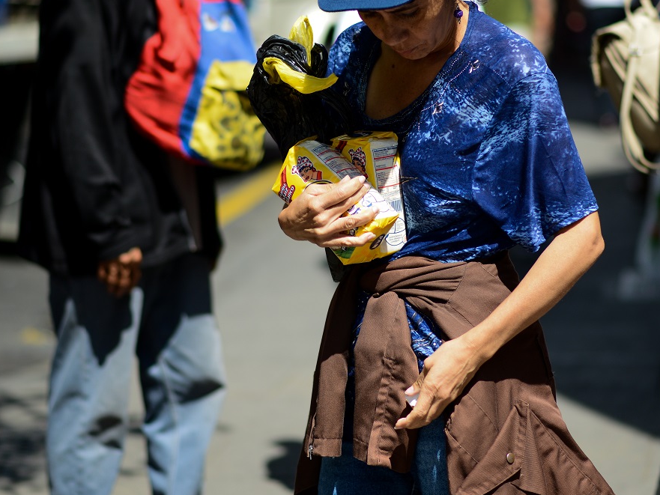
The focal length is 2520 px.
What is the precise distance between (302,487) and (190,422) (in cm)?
194

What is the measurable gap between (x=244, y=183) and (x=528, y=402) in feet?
49.4

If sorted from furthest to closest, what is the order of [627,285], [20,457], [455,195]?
[627,285] → [20,457] → [455,195]

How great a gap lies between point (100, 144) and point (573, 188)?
2.17 metres

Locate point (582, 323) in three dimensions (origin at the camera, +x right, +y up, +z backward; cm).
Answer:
(123, -37, -1232)

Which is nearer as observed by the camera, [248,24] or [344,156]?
[344,156]

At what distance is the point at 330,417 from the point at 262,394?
19.5 ft

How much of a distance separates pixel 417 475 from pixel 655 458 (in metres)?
4.34

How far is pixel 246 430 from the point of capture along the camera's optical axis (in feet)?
32.3

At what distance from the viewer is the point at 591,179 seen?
18519 mm

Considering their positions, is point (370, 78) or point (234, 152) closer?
point (370, 78)

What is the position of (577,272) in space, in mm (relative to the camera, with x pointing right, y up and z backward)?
(457, -46, -4645)

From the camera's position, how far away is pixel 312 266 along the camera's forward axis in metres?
15.0

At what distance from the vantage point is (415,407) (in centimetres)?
453

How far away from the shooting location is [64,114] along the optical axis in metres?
6.48

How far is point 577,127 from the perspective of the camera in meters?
23.5

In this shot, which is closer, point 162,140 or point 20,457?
point 162,140

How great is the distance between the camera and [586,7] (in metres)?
21.3

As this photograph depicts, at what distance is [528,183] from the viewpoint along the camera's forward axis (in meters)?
4.59

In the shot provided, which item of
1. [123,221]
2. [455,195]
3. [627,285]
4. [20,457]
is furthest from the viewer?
[627,285]

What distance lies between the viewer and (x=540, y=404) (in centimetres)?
475

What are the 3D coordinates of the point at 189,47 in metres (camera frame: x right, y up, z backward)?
(-0.37, 0.53, -6.68)

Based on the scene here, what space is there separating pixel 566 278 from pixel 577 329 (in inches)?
297
